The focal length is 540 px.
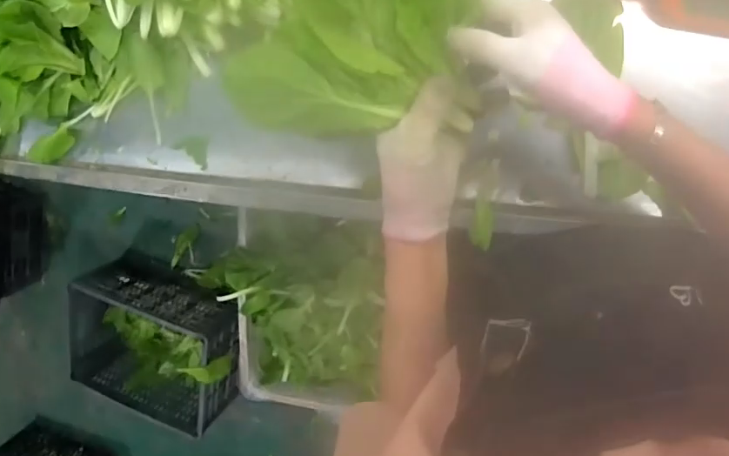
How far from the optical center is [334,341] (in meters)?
1.124

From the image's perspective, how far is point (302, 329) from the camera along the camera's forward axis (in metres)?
1.156

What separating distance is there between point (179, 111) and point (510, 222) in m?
0.363

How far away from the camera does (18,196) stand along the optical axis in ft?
4.548

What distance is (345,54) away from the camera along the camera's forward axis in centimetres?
33.6

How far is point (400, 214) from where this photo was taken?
40.2 centimetres

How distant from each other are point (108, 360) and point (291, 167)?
117.7 centimetres

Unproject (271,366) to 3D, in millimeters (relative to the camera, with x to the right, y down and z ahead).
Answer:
(-215, 320, 1195)

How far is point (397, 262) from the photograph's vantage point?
42.1 cm

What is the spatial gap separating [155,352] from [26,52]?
1118mm

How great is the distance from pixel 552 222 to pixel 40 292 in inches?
64.92

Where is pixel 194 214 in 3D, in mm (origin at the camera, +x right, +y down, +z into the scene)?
(-463, -33, 1416)

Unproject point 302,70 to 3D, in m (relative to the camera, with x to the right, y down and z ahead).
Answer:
(-0.043, -0.107, 0.355)

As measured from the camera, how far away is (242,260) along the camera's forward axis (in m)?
1.111

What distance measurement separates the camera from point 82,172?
571 millimetres

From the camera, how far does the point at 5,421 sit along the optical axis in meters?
1.454

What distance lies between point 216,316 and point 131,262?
32.7 cm
